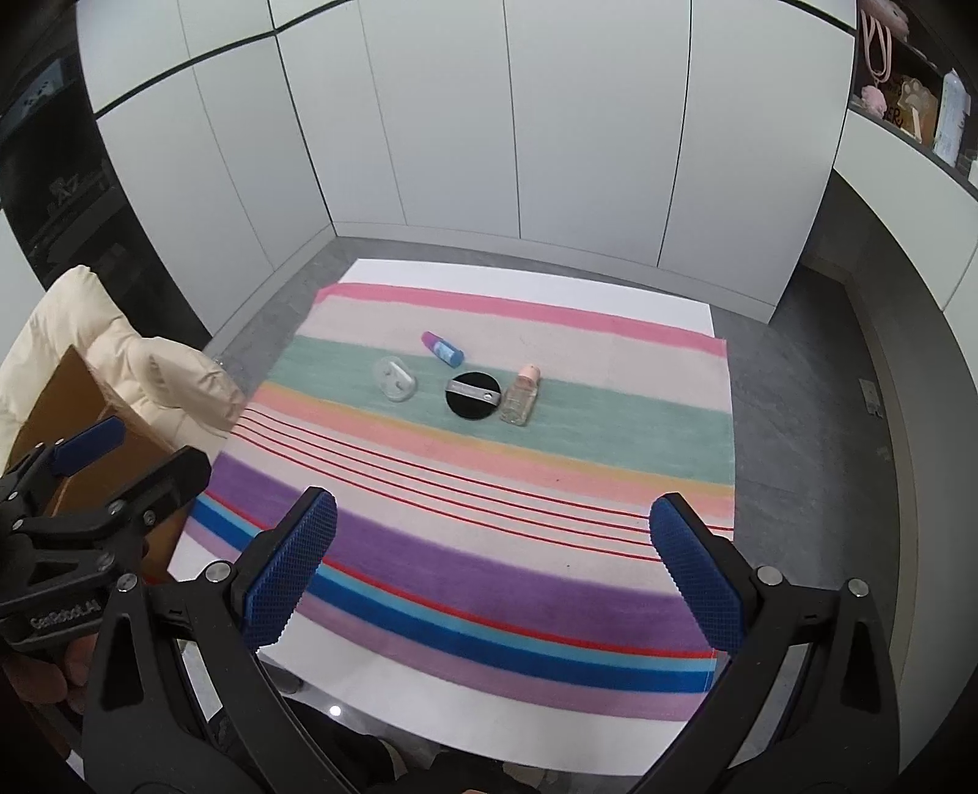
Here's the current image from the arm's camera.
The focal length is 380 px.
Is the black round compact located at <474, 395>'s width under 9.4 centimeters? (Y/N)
Y.
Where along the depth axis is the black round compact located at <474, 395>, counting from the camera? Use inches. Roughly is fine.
15 inches.
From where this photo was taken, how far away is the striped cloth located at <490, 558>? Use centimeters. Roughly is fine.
29 centimeters.
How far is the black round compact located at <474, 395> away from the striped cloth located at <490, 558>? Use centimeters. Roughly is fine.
16 centimeters.
